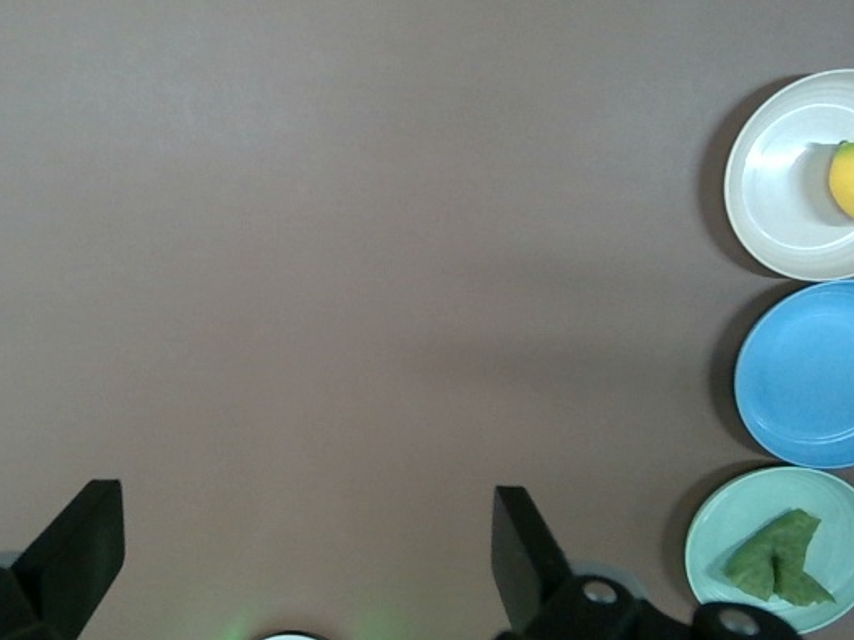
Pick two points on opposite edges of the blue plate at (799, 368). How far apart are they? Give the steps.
Real span ≈ 18.2 cm
Edges: (798, 292), (798, 464)
Apparent span = 464 - 292 = 172 px
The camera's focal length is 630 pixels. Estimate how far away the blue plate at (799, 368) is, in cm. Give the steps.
Depth = focal length · real span / apparent span = 630 · 18.2 / 172 = 66.7 cm
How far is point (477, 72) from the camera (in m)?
0.608
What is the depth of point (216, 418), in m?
0.682
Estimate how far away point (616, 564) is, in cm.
69.2
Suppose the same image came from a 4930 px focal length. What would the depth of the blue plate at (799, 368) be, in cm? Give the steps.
Depth = focal length · real span / apparent span = 4930 · 18.2 / 172 = 521.7 cm
